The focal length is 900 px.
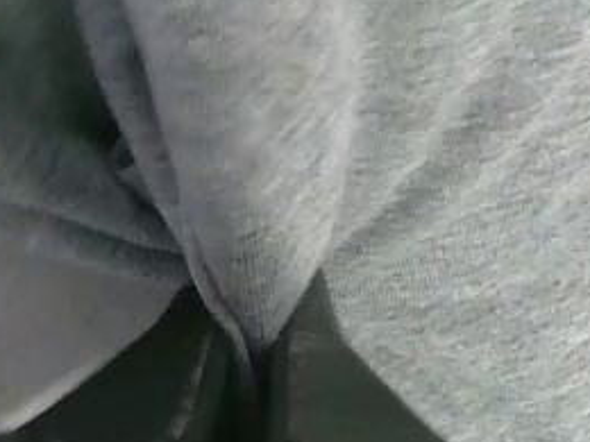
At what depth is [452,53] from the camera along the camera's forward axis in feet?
0.452

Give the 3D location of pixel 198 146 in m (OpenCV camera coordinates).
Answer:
(-0.011, -0.009, 0.106)

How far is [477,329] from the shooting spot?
0.559 ft

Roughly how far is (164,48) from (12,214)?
33 mm

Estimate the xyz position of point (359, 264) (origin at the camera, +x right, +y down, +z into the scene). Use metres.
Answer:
(0.011, 0.007, 0.149)

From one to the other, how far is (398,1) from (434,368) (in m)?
0.074

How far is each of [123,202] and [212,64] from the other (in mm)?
26

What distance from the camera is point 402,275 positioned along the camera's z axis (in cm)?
15.6

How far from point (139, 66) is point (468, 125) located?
0.064m

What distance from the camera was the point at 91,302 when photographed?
140mm

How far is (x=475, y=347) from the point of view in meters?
0.172

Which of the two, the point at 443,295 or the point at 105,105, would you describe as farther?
the point at 443,295

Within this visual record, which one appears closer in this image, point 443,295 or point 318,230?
point 318,230

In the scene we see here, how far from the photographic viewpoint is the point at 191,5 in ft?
0.327

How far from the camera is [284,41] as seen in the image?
0.109 meters

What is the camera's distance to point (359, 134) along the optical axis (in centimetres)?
13.1

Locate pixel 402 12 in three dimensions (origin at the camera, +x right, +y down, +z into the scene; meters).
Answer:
(0.016, -0.030, 0.128)

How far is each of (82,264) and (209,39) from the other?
4.1 cm

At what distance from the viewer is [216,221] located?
0.362ft

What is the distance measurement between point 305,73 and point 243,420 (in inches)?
1.85
